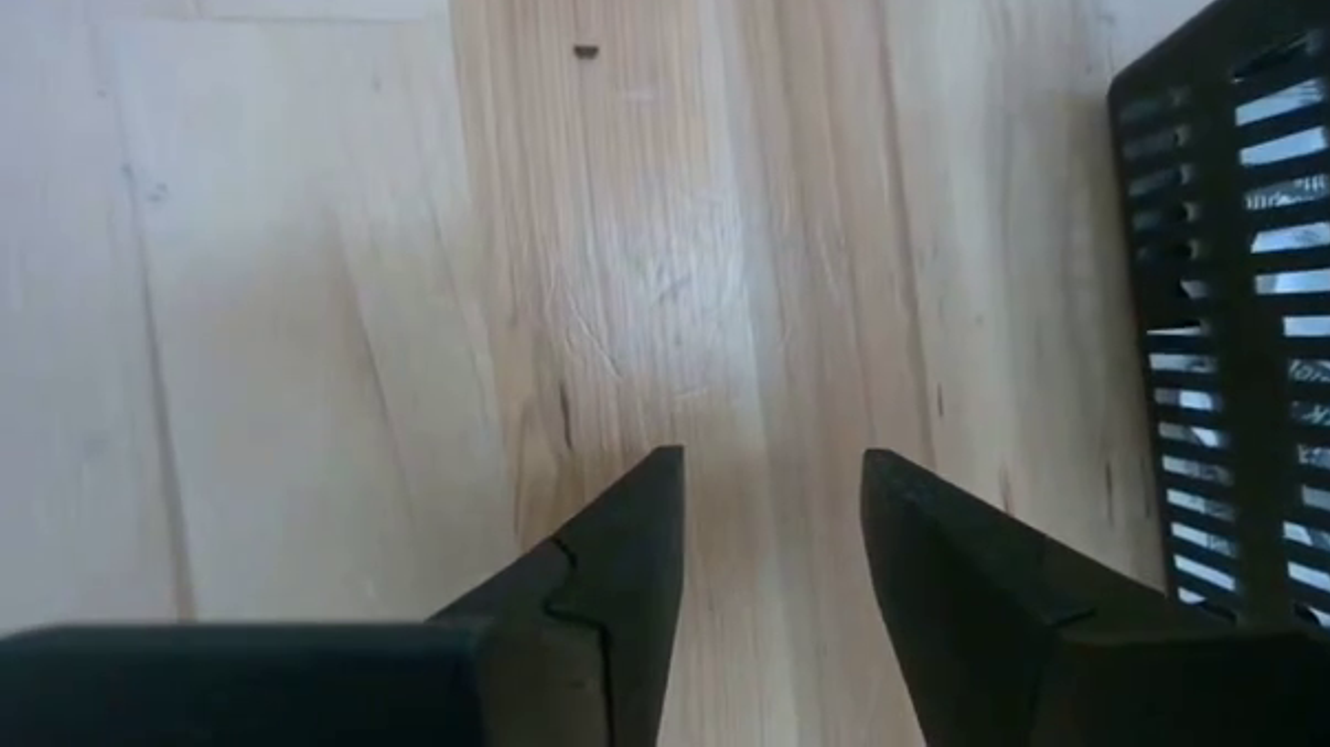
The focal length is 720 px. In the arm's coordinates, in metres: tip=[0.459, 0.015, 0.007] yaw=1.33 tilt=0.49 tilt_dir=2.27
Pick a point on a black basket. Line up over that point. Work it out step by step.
Black basket: at (1267, 285)
Where the gripper would land: (747, 465)
Error right in the picture ≈ 0.070 m
Error up in the picture ≈ 0.030 m
Picture right, in the arm's axes = (cos(yaw), sin(yaw)) = (cos(1.33), sin(1.33)) = (0.238, 0.971)
Picture up, in the arm's axes = (-sin(yaw), cos(yaw)) = (-0.971, 0.238)
Move = error right × picture right + error up × picture up = 0.070 × (0.238, 0.971) + 0.030 × (-0.971, 0.238) = (-0.012, 0.075) m
Goal = tip + move = (0.459, 0.015) + (-0.012, 0.075) = (0.447, 0.090) m
Length of the move = √((-0.012)² + 0.075²) = 0.076 m
Lined up before moving (within 0.02 m)? 0.076 ≥ 0.02, so no
